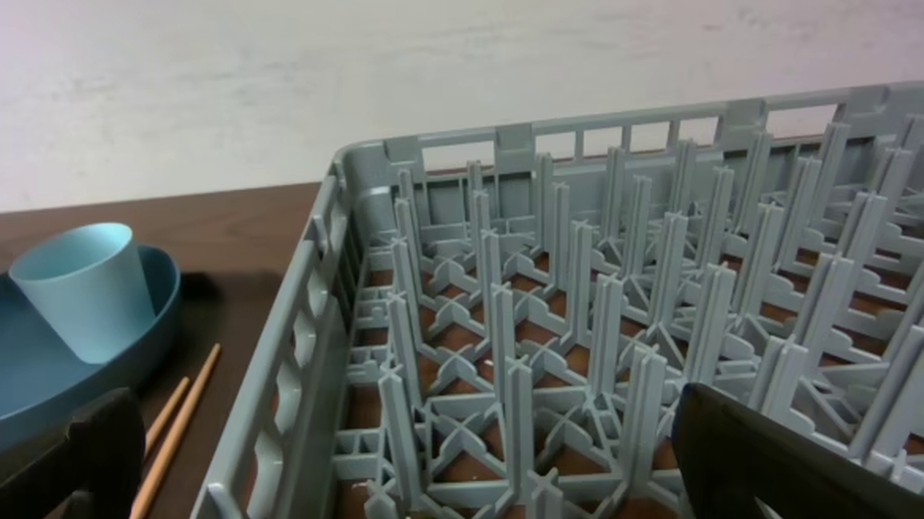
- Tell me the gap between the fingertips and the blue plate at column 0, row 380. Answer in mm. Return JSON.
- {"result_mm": 415}
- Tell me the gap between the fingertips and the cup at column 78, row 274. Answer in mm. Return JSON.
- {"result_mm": 314}
